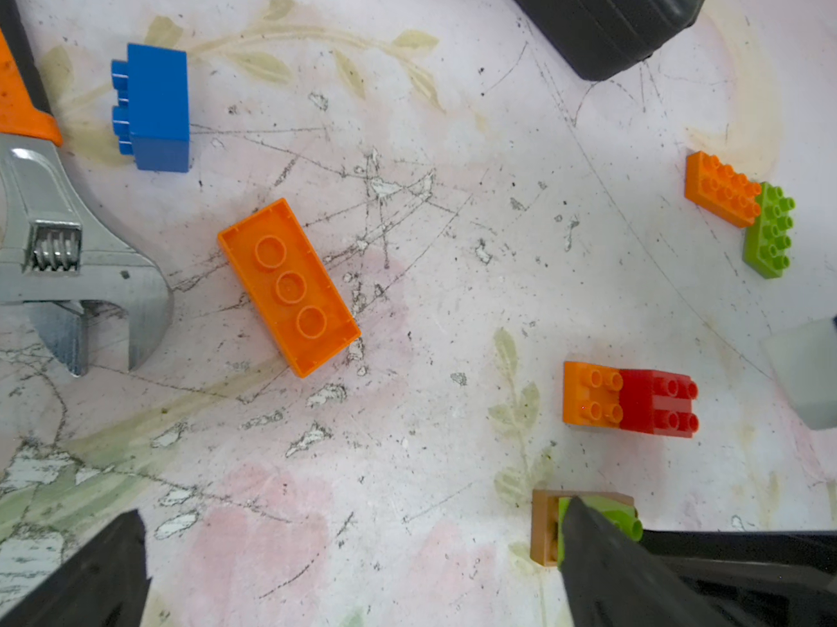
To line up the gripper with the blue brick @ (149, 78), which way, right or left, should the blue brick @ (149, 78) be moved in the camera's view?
right
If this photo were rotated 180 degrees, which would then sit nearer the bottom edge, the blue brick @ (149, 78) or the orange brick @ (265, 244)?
the blue brick
